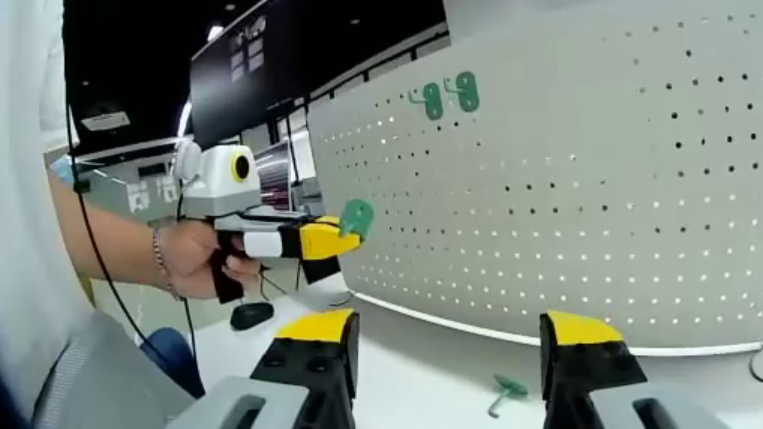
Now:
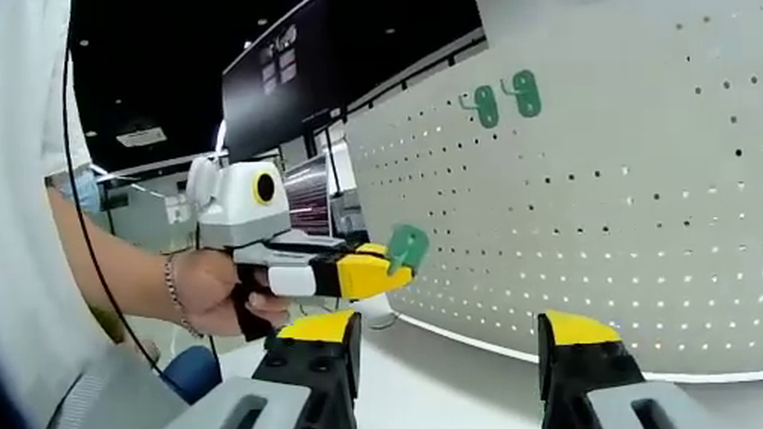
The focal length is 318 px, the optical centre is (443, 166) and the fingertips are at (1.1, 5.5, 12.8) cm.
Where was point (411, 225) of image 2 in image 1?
[361, 200]
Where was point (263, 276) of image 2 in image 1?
[238, 241]
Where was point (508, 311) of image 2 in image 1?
[467, 287]
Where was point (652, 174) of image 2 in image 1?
[597, 163]
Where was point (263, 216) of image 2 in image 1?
[239, 192]
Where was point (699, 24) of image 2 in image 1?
[648, 33]
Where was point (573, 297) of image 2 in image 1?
[527, 274]
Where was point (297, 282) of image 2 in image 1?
[267, 245]
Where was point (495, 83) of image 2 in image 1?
[440, 81]
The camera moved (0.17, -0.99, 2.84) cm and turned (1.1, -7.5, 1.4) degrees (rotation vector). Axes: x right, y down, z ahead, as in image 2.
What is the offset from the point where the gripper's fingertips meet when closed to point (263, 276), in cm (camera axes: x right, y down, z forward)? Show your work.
In image 1: (238, 241)
Lens distortion: too large to triangulate
Depth by eye ≈ 19.0 cm
Right of the camera ≈ -12.8 cm
Down from the camera ≈ 7.9 cm
From the fingertips = (right, down, depth) − fingertips = (-12.8, 7.9, 19.0) − (1.1, 5.5, 12.8) = (-13.9, 2.4, 6.2) cm
Would the fingertips close on that exact spot? no
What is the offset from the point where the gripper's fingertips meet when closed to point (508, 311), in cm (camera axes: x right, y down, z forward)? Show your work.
In image 1: (467, 287)
Lens distortion: too large to triangulate
Depth by eye ≈ 35.4 cm
Right of the camera ≈ 8.0 cm
Down from the camera ≈ 17.8 cm
From the fingertips = (right, down, depth) − fingertips = (8.0, 17.8, 35.4) − (1.1, 5.5, 12.8) = (6.9, 12.3, 22.6) cm
Would the fingertips close on that exact spot? no
